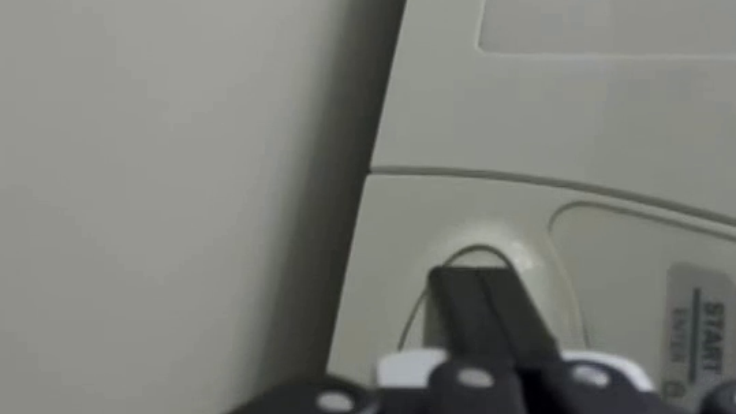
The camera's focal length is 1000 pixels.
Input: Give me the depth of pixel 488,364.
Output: 131 mm.
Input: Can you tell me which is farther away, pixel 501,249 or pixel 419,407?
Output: Pixel 501,249.
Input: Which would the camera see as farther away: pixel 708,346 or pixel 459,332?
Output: Pixel 708,346.
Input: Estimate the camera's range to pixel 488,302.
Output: 152 mm.
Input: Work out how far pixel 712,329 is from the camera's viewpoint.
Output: 186 mm.
